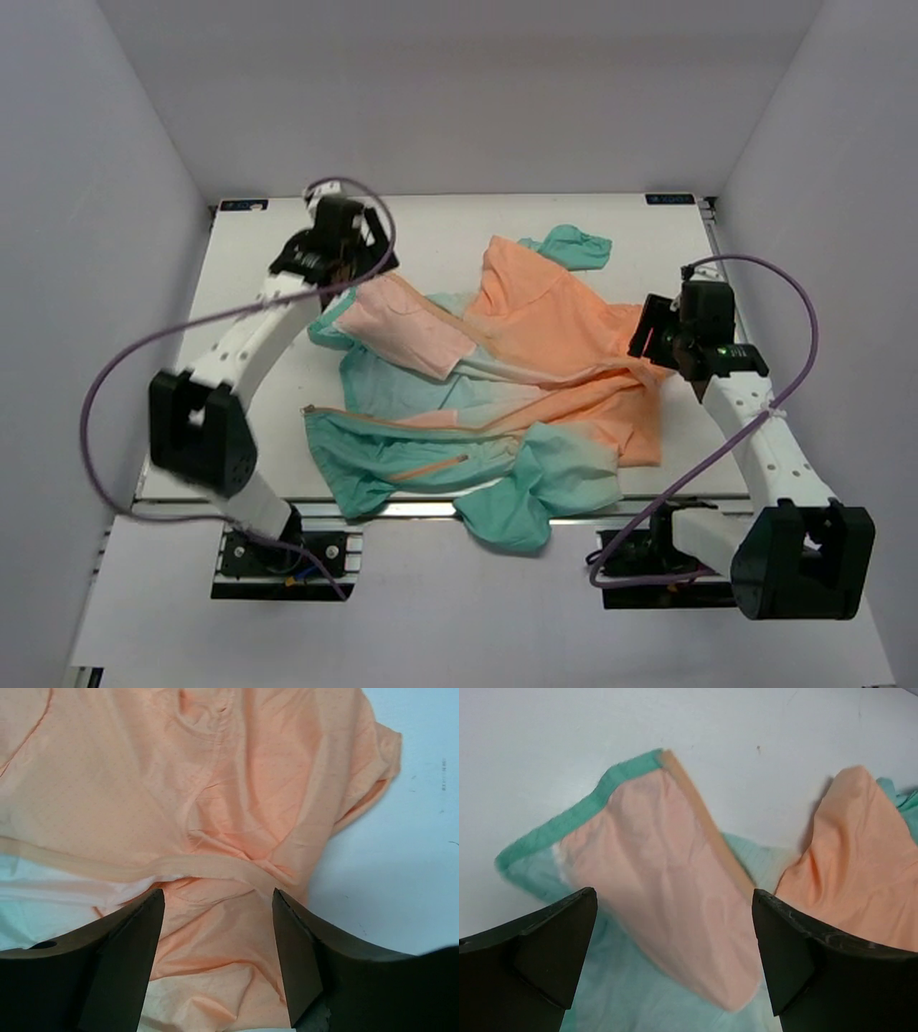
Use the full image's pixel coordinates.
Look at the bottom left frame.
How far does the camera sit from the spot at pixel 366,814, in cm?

24.5 cm

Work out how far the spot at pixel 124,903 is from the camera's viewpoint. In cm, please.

28.9 cm

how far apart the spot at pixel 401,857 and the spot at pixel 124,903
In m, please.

0.267 m

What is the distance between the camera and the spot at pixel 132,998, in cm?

10.3 cm

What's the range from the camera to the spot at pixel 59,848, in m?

0.290 m

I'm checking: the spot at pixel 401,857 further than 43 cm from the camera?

nope

